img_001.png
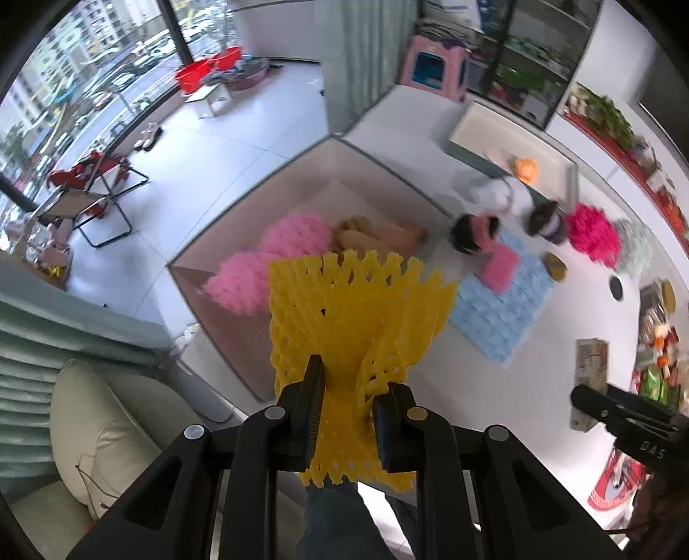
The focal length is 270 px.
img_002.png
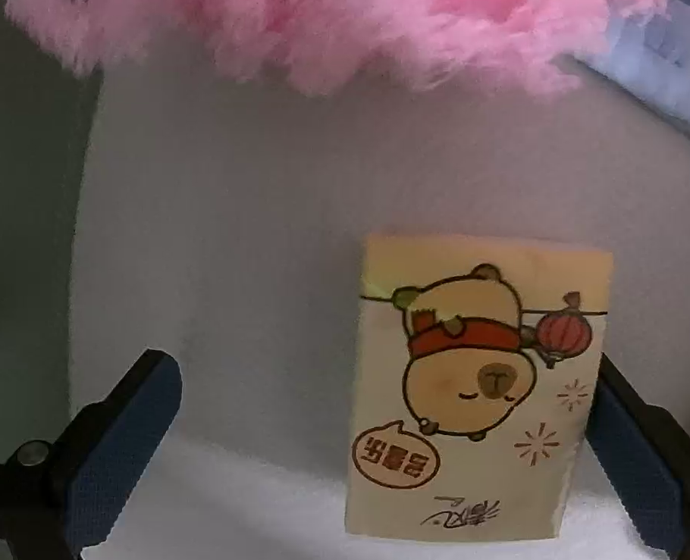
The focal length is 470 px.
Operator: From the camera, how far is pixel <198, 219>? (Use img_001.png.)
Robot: Around 107.5 centimeters.
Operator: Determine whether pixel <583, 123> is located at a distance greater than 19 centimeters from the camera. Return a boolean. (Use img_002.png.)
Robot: false
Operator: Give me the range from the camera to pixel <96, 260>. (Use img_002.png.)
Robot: I'd estimate 11.3 centimeters.
